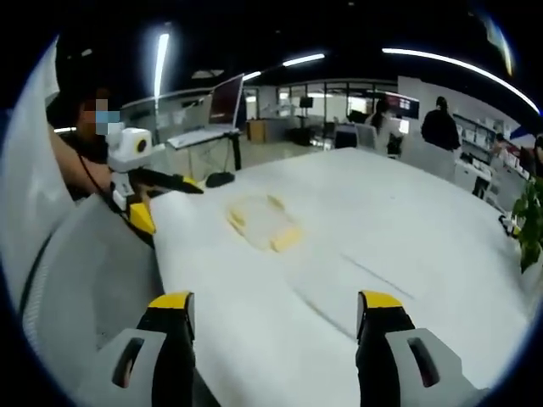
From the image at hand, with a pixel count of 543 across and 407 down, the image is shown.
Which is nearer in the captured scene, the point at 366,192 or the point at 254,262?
the point at 254,262

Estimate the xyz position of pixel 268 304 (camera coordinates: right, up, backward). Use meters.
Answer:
(-0.008, -0.126, -0.211)

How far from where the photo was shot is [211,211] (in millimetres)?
419

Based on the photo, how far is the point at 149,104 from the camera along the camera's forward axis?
3.683m

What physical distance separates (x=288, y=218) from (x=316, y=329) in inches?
9.54

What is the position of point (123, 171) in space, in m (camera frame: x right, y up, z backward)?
(-0.240, 0.059, -0.206)

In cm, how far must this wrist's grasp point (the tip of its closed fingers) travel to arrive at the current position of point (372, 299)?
6.4

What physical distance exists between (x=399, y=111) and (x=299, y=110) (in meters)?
3.058

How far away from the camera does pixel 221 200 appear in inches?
18.37

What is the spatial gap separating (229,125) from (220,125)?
0.340ft

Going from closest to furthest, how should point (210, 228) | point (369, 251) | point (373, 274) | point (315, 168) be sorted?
point (373, 274)
point (369, 251)
point (210, 228)
point (315, 168)

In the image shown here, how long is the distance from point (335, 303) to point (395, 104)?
3582mm

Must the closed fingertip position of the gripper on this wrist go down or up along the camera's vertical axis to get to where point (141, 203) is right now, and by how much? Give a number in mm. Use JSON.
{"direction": "up", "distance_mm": 63}

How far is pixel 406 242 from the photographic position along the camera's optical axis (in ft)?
0.958

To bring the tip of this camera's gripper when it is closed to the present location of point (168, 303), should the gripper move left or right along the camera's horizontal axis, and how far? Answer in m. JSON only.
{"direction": "left", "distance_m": 0.072}

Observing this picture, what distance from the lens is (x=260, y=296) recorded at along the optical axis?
223 millimetres

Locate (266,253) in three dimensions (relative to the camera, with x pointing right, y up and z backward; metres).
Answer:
(-0.013, -0.075, -0.296)

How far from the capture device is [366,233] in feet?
1.077

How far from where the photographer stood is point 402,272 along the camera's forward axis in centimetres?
23.1

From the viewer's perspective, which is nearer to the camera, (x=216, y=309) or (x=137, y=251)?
(x=216, y=309)

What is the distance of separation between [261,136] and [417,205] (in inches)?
189.01

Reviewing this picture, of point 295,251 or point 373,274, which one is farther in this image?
point 295,251

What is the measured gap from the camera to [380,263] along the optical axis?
257 mm

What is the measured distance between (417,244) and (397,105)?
133.44 inches

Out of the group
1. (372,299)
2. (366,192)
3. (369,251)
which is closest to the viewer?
(372,299)

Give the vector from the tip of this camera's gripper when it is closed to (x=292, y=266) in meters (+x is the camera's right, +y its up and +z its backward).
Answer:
(0.017, -0.035, -0.141)

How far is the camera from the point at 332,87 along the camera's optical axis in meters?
4.210
